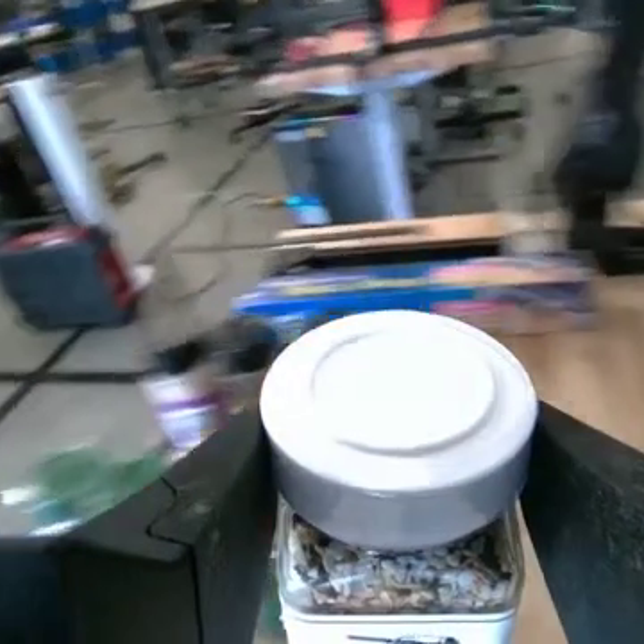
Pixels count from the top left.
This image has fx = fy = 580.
1. Edge to edge, how wide is the white lid at (401,403) (meters)? Return JSON.
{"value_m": 0.044}
